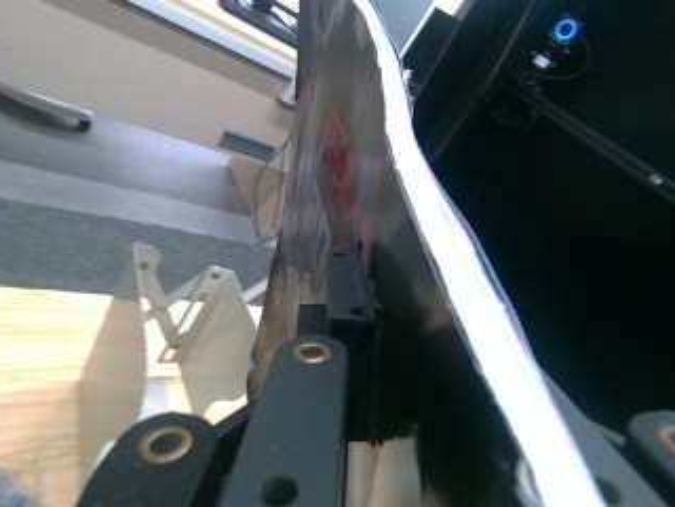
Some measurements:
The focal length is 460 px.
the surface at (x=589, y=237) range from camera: 1.32m
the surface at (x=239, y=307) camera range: 0.40m
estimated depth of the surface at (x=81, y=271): 1.33m
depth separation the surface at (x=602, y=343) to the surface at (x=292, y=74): 0.31m
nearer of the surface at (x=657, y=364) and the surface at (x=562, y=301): the surface at (x=657, y=364)
